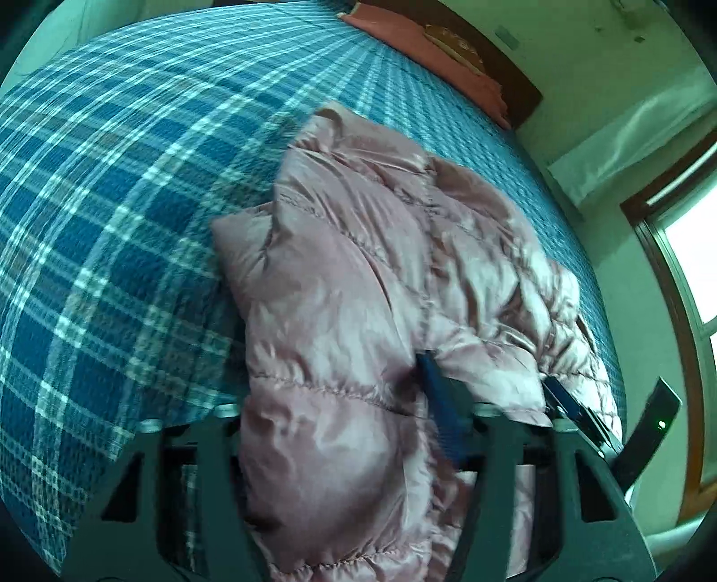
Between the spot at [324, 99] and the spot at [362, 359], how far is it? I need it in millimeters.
267
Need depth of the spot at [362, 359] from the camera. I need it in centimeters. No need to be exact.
10
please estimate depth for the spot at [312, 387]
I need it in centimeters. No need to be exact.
8
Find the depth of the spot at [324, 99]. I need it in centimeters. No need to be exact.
24
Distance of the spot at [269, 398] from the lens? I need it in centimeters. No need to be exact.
7
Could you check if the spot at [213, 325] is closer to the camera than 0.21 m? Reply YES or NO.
YES
